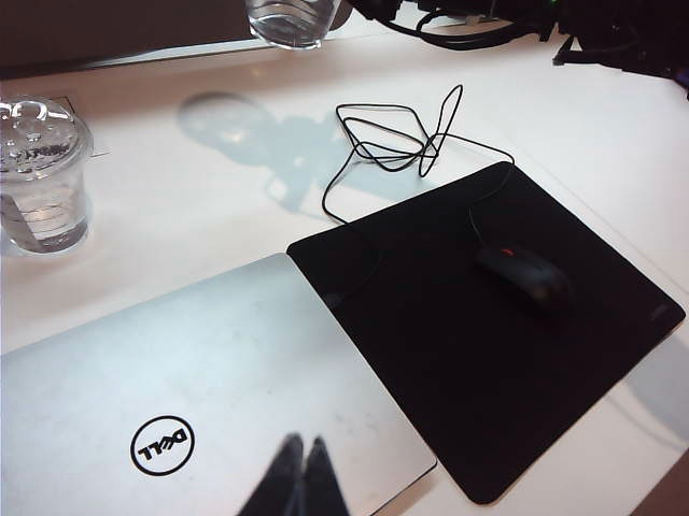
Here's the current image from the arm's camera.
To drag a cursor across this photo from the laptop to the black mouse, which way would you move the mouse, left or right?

right

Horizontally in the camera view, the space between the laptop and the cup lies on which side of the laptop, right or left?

left

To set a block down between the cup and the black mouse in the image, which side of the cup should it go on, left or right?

right

